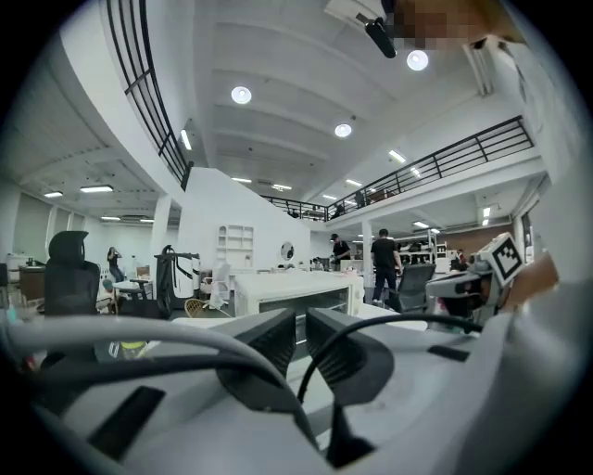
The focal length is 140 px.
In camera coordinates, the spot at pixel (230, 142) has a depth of 5064 millimeters.
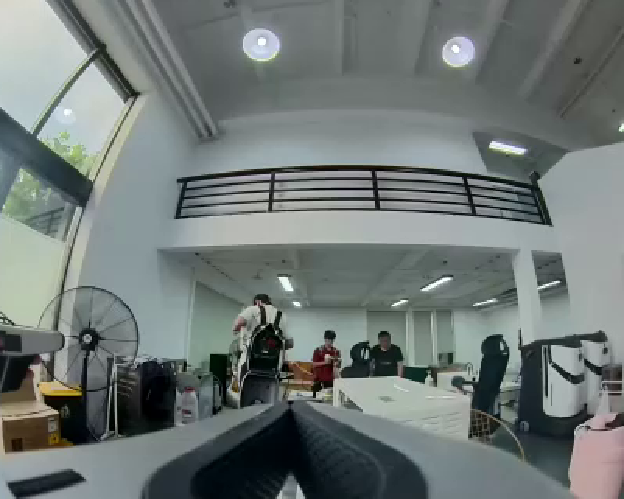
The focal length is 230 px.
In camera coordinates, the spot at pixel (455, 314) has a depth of 6718 millimeters.
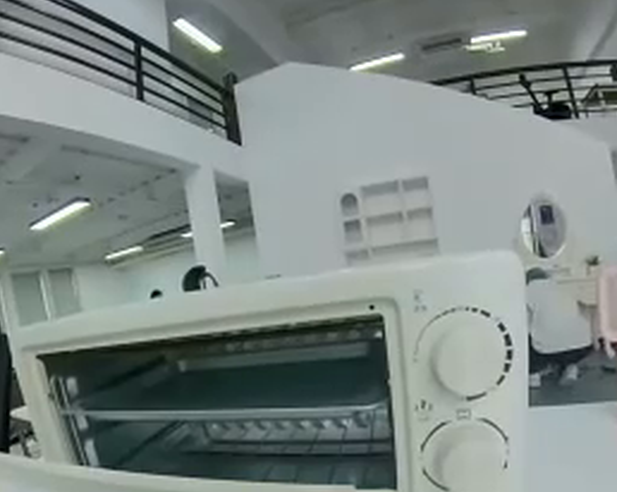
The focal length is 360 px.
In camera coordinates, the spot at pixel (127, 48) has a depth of 3255 millimeters.
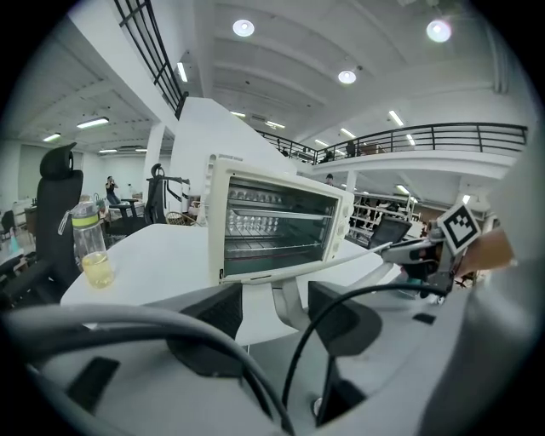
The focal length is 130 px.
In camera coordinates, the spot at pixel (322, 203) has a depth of 412 millimeters.
